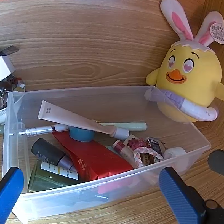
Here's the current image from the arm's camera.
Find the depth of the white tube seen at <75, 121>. 23.7 centimeters
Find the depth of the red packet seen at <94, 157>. 19.7 centimeters
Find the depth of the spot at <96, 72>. 35.8 centimeters
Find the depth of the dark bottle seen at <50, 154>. 19.8 centimeters
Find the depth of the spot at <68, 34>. 28.6 centimeters
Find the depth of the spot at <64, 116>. 23.1 centimeters
